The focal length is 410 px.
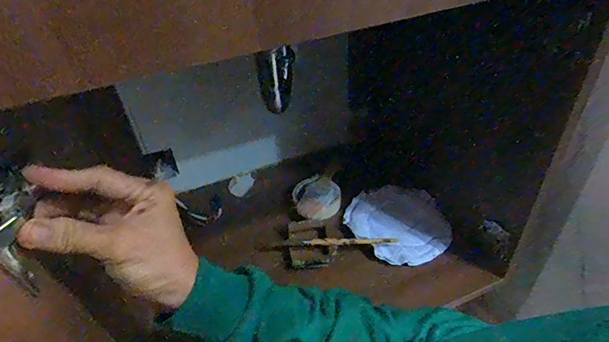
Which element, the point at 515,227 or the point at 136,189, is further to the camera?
the point at 515,227

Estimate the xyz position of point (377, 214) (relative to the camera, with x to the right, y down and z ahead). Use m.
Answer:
(0.127, 0.076, 0.708)

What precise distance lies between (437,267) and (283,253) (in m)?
0.242

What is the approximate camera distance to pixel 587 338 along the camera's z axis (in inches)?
12.13

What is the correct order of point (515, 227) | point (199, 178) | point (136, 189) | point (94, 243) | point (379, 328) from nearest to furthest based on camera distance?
point (94, 243)
point (136, 189)
point (379, 328)
point (515, 227)
point (199, 178)

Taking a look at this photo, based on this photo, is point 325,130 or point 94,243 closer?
point 94,243

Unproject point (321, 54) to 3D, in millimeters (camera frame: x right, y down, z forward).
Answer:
(24, -159, 552)

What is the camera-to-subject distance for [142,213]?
11.47 inches

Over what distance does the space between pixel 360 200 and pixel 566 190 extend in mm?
312

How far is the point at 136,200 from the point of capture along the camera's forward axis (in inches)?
11.69

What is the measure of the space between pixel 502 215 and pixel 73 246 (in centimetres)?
57.0

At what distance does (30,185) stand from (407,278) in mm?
524

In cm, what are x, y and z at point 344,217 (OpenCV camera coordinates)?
(6.9, 8.1, 70.2)

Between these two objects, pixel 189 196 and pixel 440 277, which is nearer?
pixel 440 277

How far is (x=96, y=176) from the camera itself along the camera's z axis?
0.287 m

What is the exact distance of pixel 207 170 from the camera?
2.613 feet

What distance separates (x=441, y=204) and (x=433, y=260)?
0.098m

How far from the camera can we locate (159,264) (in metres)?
0.287

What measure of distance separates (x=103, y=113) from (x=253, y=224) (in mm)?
300

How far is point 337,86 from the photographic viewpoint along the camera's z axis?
1.930 feet

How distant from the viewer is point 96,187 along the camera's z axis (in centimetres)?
28.6

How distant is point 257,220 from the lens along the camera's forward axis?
0.687m

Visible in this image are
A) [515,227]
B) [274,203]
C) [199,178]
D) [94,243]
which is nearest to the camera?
[94,243]
